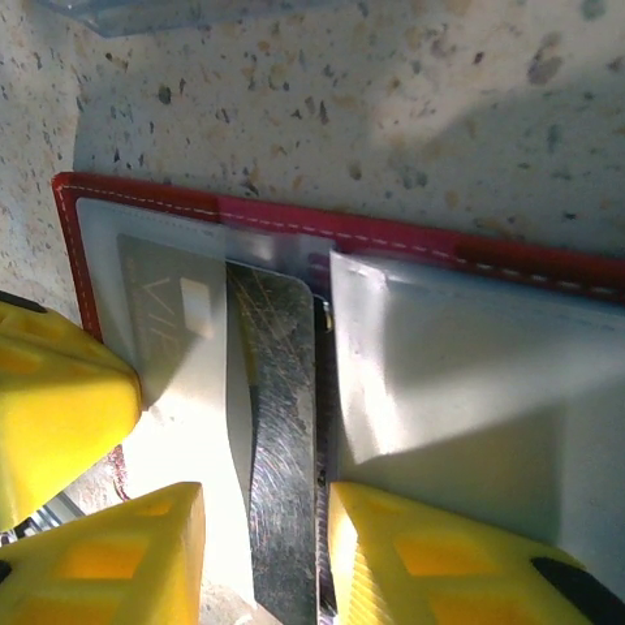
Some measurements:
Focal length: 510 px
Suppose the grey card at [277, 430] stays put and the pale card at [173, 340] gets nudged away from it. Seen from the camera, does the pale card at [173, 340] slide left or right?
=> left
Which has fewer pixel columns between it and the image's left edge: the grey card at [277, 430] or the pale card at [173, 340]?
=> the pale card
